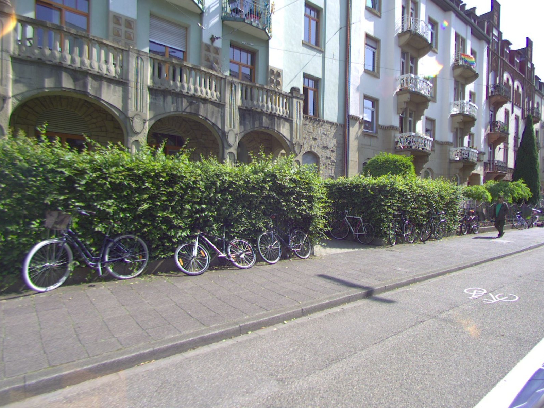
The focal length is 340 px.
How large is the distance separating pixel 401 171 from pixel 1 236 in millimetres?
12125

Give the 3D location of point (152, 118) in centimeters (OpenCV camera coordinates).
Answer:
(-349, -239, 991)

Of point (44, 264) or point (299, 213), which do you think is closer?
point (44, 264)

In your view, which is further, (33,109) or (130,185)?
(33,109)

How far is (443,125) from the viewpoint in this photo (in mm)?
25477

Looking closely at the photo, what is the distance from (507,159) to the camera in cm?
3514

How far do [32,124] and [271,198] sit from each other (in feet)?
23.2

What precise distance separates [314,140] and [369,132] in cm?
463

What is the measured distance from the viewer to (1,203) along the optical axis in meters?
4.73

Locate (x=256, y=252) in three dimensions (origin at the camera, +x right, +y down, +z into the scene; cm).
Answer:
(-33, 100, 731)

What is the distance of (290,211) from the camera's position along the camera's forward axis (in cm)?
776

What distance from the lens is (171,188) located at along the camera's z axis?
241 inches

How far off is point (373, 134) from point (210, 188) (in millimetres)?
15660

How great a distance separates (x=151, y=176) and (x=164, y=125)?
6430 millimetres

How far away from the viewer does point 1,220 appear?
4.73 meters

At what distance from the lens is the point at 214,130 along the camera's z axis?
11.3 m

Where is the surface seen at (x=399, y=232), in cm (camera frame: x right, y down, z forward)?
(417, 89, 1093)

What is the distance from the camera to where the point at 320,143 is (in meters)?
17.1

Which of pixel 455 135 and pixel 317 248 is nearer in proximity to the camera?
pixel 317 248

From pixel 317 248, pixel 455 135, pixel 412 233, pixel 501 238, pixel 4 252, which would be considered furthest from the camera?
pixel 455 135

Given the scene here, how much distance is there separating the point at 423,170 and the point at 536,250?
12.3 meters

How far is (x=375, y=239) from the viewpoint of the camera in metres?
10.5

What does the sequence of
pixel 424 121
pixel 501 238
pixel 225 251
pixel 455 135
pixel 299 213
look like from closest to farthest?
pixel 225 251, pixel 299 213, pixel 501 238, pixel 424 121, pixel 455 135
